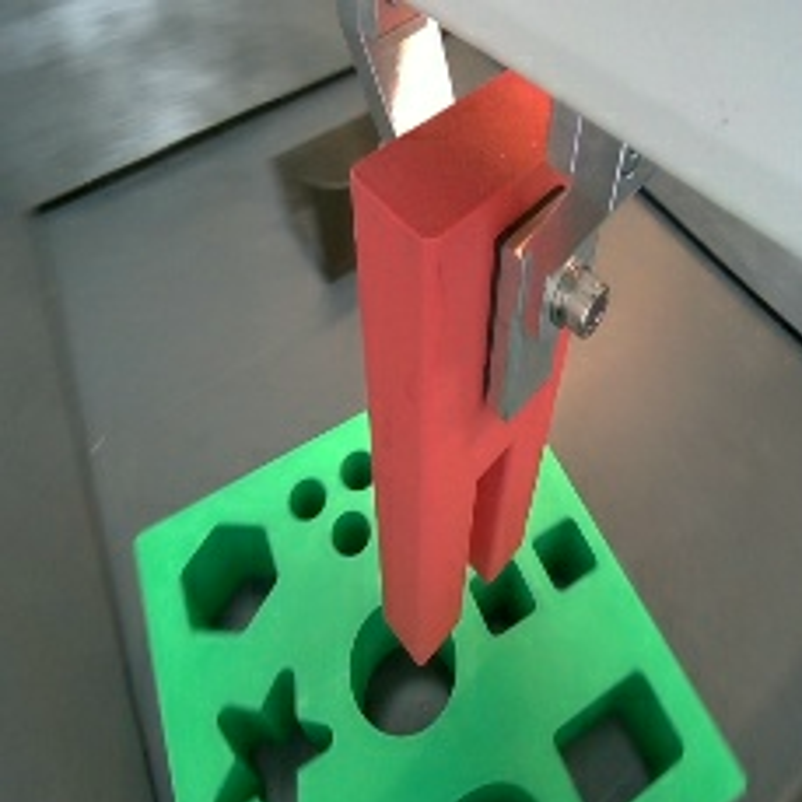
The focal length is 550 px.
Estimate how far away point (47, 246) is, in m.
0.50
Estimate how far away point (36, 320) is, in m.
0.43
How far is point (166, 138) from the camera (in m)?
0.55
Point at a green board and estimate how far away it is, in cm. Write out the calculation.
Pixel: (569, 716)
Endpoints: (164, 706), (651, 629)
Size in pixels = √((651 − 164)² + (706 − 629)²) = 493 px
Actual size ≈ 24.2 cm
Distance from the camera = focal length × actual size / size in pixels = 550 × 24.2 / 493 = 27.0 cm
